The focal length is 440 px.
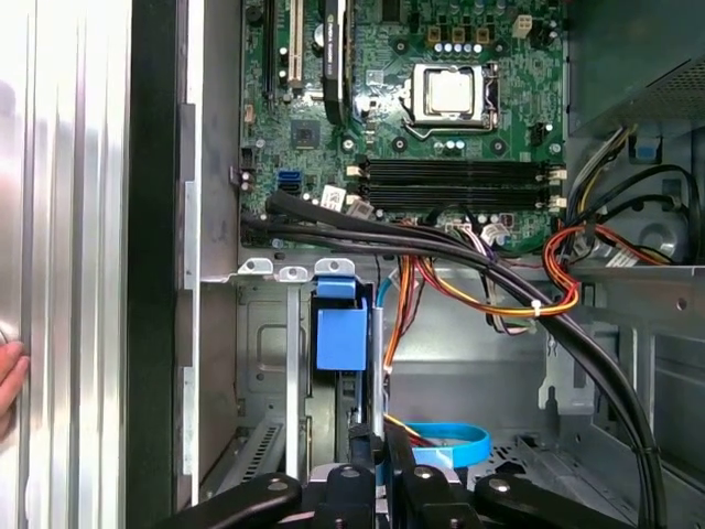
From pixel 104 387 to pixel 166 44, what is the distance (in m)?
0.28

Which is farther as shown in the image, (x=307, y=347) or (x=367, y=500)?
(x=307, y=347)

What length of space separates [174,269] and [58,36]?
0.30 meters

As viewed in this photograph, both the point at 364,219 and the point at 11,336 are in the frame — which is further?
the point at 11,336

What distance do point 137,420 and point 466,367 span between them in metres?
0.25

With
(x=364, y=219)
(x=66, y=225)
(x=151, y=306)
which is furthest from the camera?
(x=66, y=225)

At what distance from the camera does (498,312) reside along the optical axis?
24.9 centimetres

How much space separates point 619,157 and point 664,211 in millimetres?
55

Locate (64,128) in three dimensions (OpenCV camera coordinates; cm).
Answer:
(-23.1, -11.3, 34.4)

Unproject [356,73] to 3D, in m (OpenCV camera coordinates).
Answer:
(0.003, -0.148, 0.327)

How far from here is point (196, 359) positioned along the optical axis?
0.587ft

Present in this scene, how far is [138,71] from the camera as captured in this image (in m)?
0.17

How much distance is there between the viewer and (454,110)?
12.73 inches

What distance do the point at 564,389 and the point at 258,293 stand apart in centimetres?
22.8

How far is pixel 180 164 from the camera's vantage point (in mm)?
175

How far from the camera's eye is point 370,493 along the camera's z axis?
0.10 metres

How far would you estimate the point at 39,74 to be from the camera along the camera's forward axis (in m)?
0.34

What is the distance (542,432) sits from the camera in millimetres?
342

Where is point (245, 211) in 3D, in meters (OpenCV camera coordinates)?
(-0.080, -0.043, 0.322)

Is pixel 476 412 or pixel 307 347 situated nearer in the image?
pixel 307 347

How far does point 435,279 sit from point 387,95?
15.3cm

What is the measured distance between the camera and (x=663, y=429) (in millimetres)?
223

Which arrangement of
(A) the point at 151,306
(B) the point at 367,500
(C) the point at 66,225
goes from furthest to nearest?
(C) the point at 66,225, (A) the point at 151,306, (B) the point at 367,500
